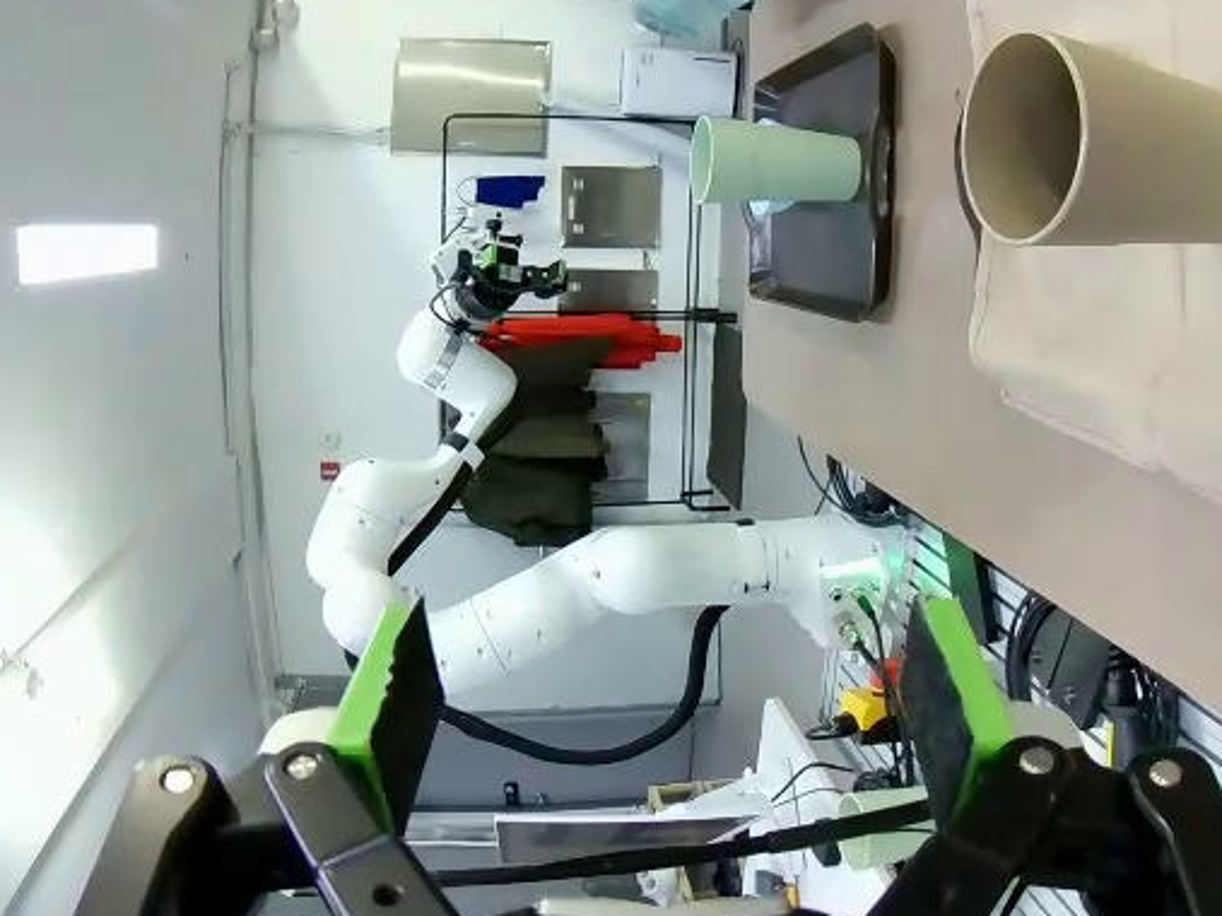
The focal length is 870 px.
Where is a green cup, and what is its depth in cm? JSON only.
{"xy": [738, 162], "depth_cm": 79.1}
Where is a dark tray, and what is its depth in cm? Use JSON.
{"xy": [820, 254], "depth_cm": 93.7}
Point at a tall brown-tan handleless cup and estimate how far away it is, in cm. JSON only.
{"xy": [1093, 145], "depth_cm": 27.4}
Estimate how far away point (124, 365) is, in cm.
305.7
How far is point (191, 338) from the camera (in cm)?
365.7
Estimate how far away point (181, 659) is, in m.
3.435
